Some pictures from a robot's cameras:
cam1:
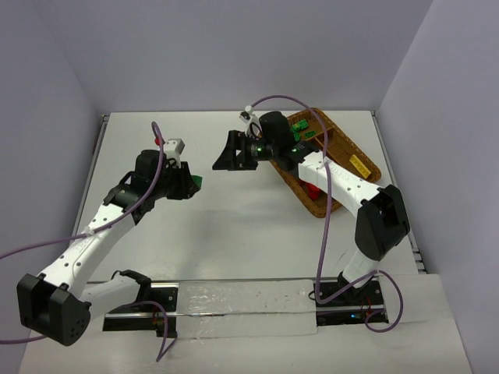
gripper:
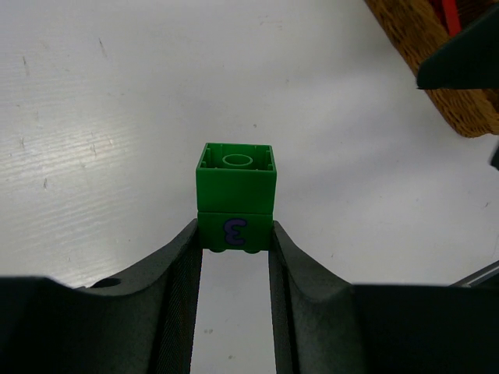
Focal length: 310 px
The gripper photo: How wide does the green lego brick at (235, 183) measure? roughly 3.1 cm
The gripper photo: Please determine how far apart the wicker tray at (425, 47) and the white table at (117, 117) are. roughly 35.1 cm
